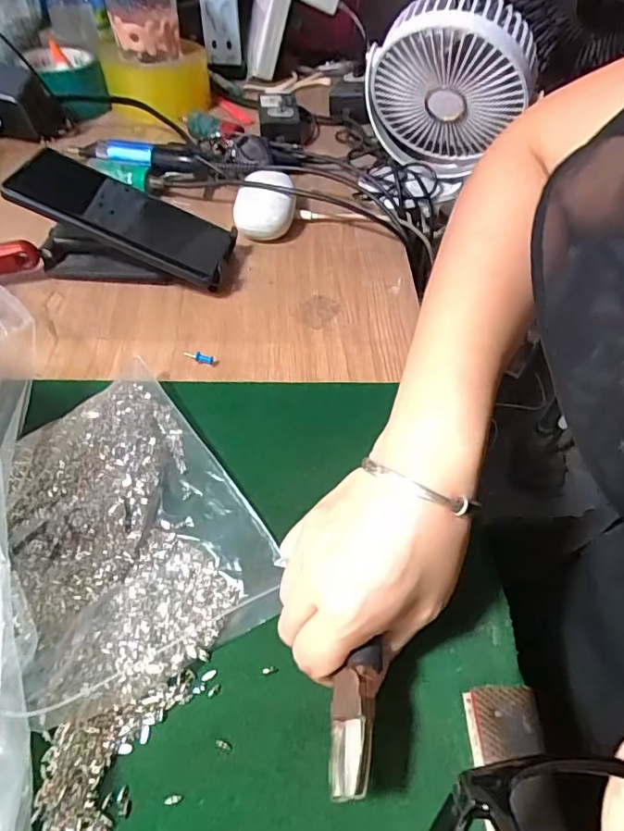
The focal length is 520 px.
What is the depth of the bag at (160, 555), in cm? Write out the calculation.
Edges: (23, 691), (275, 543)
Physical span parallel to the image plane ≈ 16.5 cm
Span in the image = √((275 - 23)² + (691 - 543)²) = 292 px
Distance from the camera = focal length × physical span / span in the image = 520 × 16.5 / 292 = 29.4 cm
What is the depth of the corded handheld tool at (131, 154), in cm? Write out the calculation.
Edges: (83, 147), (195, 163)
Physical span parallel to the image plane ≈ 11.8 cm
Span in the image = √((195 - 83)² + (163 - 147)²) = 113 px
Distance from the camera = focal length × physical span / span in the image = 520 × 11.8 / 113 = 54.3 cm
